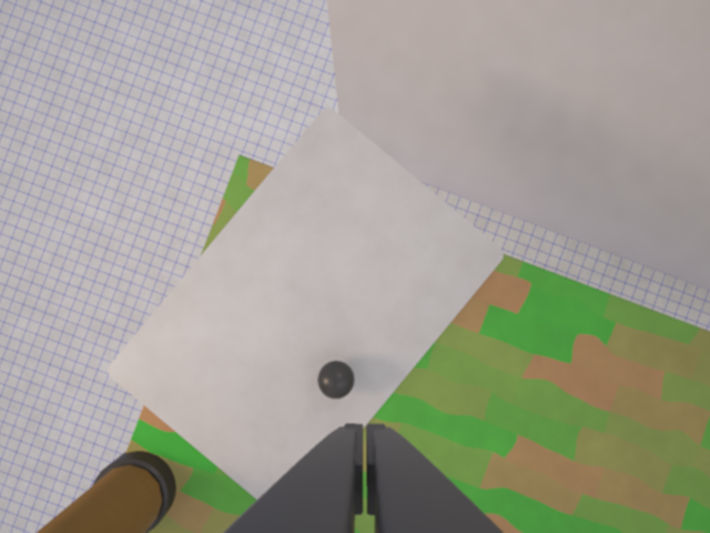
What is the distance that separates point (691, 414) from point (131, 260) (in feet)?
5.03

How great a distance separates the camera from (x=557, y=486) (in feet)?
1.50

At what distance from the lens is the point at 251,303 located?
0.46m

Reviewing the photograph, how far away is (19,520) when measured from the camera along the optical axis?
136.1 centimetres

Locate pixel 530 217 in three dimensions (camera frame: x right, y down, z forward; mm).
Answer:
(609, -170, 1304)

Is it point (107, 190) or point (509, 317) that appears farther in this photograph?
point (107, 190)

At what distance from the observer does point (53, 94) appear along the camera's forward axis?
137.8 cm

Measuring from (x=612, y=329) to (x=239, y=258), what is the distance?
460 millimetres

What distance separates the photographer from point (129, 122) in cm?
137.6

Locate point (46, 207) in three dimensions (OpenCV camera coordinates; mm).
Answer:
(-1115, -214, 1373)

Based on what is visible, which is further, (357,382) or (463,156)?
(463,156)

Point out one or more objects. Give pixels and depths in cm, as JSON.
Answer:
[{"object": "ball", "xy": [336, 380], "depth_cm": 41.3}]

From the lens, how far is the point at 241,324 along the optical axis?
1.495 feet

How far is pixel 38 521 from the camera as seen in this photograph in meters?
1.36

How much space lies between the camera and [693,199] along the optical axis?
2.569 feet

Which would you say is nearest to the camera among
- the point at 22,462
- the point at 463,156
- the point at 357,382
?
the point at 357,382

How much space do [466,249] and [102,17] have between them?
65.18 inches

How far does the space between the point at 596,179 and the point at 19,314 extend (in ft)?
6.12
